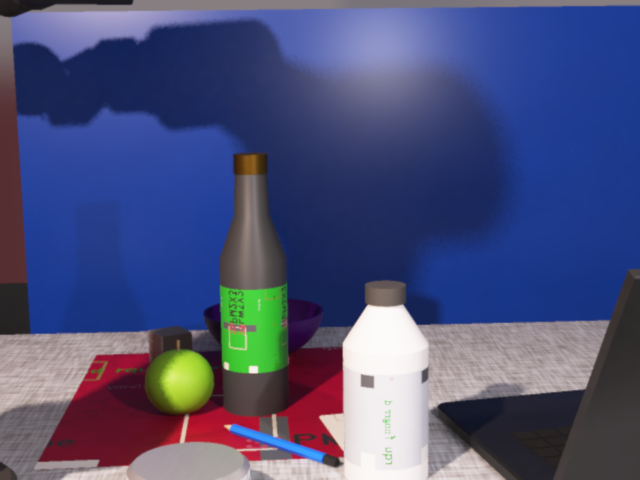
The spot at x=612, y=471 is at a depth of 65.9 centimetres.
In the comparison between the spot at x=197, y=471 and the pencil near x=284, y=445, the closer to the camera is the spot at x=197, y=471.
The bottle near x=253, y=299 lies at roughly 87.5 centimetres from the camera.
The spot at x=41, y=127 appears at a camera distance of 135.0 centimetres.
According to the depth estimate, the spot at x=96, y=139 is 135.6 centimetres from the camera.
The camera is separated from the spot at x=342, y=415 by 88.9 centimetres.
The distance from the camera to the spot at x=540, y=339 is 113.8 centimetres.
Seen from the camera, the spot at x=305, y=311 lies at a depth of 113.5 centimetres.
